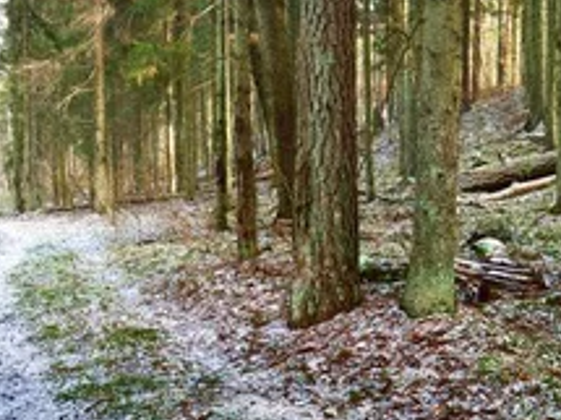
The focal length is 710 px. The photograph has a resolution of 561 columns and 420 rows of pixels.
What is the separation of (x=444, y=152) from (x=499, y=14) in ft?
91.8

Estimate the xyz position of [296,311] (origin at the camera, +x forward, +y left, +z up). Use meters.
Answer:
(8.03, -0.21, -1.18)

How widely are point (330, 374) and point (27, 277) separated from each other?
7823 mm

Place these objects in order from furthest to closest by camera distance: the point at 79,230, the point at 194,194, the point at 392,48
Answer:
the point at 194,194 > the point at 79,230 > the point at 392,48

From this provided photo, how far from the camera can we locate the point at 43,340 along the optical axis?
342 inches

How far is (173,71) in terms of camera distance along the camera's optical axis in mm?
22167

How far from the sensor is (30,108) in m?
29.5

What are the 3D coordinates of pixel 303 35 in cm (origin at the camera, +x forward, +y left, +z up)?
(812, -31, 190)

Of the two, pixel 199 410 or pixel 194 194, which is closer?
pixel 199 410

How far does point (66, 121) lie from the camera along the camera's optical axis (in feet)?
108

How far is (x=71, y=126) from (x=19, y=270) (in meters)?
21.7

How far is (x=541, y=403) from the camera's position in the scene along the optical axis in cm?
512

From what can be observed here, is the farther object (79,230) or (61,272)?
(79,230)

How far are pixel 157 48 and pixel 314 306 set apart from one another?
44.0 ft

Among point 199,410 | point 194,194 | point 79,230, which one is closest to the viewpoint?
point 199,410

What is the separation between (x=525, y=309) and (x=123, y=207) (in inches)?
787

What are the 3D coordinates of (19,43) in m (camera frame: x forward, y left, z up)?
(27.29, 8.98, 5.73)

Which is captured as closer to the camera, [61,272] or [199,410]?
[199,410]

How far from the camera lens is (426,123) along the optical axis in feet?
23.8

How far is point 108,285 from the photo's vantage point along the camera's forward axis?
1181cm

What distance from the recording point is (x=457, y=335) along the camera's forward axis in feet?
21.4

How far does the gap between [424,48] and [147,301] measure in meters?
5.61

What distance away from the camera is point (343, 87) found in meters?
7.93
